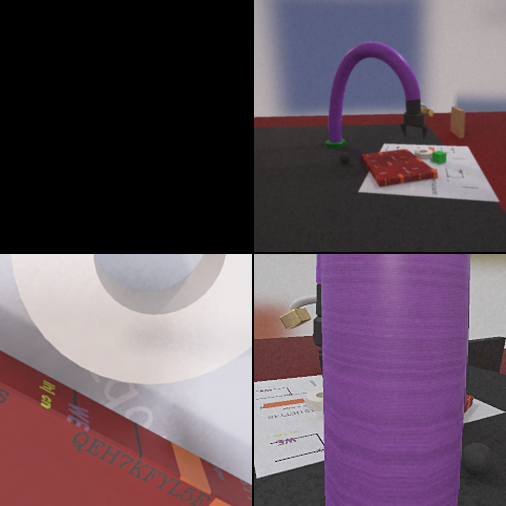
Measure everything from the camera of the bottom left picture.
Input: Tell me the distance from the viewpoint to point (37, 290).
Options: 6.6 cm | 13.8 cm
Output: 13.8 cm
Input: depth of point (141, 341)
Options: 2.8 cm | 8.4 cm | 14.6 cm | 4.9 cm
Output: 14.6 cm
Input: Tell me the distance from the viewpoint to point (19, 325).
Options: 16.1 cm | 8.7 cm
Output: 16.1 cm
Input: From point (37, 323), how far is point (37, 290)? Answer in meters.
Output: 0.009 m.
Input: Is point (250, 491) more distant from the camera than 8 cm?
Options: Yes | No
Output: Yes
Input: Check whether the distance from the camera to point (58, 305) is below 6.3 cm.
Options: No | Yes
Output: No
